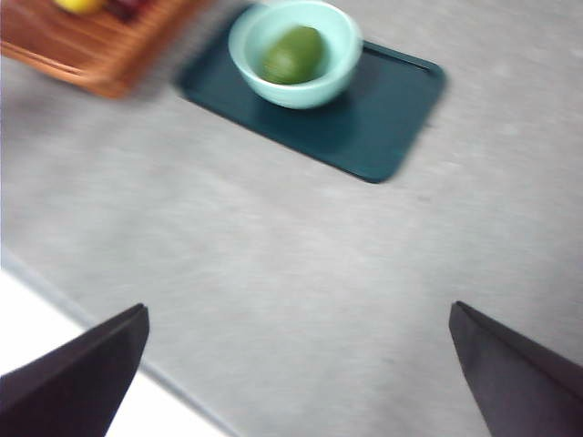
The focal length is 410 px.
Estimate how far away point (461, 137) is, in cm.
40.8
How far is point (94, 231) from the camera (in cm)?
39.0
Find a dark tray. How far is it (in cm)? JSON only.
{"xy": [363, 132], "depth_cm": 41.6}
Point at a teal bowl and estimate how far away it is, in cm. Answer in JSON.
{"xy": [264, 23], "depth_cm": 42.0}
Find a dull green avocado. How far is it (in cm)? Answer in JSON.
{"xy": [292, 59], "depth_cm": 39.4}
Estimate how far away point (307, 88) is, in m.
0.376
